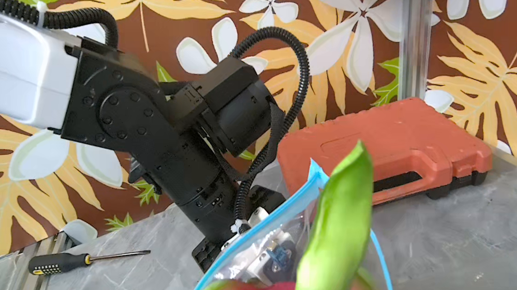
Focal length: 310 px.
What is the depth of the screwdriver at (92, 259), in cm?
47.9
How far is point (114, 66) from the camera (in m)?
0.213
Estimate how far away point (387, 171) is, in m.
0.441
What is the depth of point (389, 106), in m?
0.543
